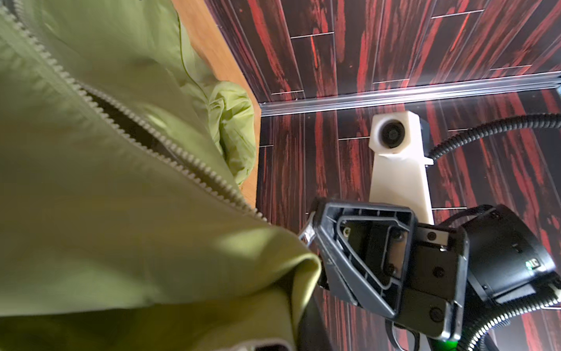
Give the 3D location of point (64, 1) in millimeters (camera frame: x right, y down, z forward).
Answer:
(-166, -126, 203)

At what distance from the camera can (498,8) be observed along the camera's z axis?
1.793ft

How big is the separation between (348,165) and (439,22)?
0.418m

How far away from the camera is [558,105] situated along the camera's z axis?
0.734 m

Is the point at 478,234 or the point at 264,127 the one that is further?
the point at 264,127

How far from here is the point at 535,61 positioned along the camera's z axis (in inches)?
27.34

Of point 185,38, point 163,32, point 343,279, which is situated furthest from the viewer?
point 185,38

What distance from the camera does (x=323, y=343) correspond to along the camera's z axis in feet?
0.237

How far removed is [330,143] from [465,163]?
394mm

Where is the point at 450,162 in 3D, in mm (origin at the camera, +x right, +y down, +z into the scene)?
(502, -37, 754)

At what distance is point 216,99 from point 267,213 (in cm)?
46.8

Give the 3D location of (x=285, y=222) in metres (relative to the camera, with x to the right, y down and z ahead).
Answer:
(0.018, 0.132, 0.815)

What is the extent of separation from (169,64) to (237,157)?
20.3 cm

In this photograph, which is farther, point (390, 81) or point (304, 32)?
point (390, 81)

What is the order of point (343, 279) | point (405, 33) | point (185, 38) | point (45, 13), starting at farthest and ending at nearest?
point (405, 33) → point (185, 38) → point (45, 13) → point (343, 279)

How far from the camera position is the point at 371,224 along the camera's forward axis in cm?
17.8

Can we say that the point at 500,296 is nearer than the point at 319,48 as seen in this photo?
Yes

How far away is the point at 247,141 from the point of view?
1.736ft

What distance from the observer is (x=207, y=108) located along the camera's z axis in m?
0.408

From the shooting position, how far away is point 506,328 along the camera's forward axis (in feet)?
2.037

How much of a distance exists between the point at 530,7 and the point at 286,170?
2.320 feet

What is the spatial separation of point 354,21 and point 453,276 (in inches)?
23.35

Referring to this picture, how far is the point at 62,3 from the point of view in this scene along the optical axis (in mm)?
201
